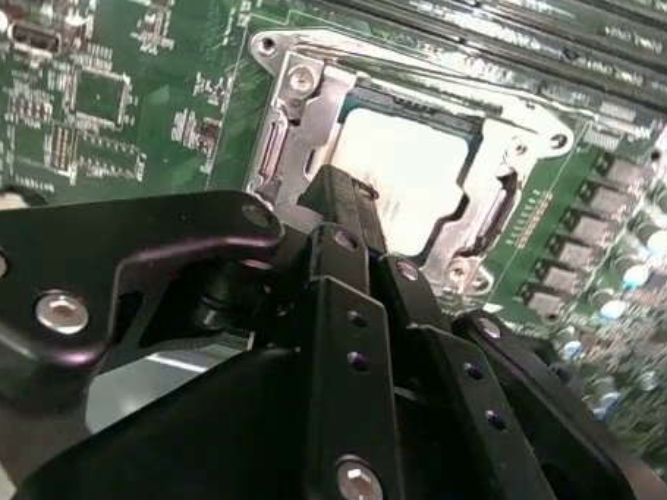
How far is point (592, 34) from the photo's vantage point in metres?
0.167

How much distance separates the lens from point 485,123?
0.173 meters

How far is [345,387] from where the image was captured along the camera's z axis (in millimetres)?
77

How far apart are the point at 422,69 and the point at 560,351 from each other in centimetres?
11.8

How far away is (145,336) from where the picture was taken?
0.327ft

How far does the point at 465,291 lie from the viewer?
21.2 cm

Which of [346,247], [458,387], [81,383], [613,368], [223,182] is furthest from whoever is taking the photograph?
[613,368]

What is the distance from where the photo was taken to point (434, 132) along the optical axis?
175 millimetres

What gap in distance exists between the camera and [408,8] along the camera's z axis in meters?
0.162

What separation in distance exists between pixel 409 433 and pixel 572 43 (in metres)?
0.131

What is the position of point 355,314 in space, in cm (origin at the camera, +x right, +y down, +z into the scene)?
(0.3, 1.0, 9.5)

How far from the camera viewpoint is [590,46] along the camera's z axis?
0.169 meters

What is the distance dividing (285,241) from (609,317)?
0.469 feet

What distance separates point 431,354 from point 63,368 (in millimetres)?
59

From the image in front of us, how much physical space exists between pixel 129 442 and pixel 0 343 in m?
0.018

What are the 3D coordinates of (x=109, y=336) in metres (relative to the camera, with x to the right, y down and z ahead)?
(-0.027, 0.011, 0.070)

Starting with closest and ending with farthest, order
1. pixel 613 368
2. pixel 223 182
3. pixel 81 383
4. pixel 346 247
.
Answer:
1. pixel 81 383
2. pixel 346 247
3. pixel 223 182
4. pixel 613 368

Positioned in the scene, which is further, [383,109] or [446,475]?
[383,109]

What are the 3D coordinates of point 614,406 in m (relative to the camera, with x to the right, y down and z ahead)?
(0.115, 0.064, 0.244)

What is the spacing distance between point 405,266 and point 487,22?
7.9 centimetres

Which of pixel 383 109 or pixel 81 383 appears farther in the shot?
pixel 383 109

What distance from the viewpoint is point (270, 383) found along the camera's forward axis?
0.265 ft

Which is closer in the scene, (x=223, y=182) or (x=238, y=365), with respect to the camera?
(x=238, y=365)
